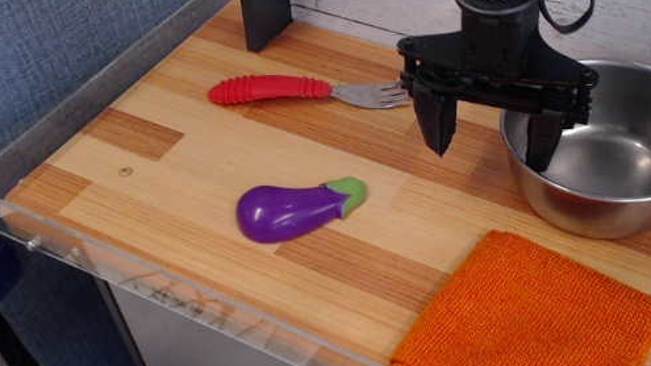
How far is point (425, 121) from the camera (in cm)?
43.4
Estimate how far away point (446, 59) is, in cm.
40.4
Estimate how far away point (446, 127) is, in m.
0.445
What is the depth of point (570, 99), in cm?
40.5
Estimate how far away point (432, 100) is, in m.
0.419
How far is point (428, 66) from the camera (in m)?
0.418
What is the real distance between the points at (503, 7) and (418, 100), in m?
0.083
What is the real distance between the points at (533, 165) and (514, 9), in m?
0.102
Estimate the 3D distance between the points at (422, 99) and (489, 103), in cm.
3.5
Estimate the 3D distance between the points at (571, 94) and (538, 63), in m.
0.025
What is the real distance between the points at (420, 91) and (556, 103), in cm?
7.1
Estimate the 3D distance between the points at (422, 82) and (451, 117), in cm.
4.2
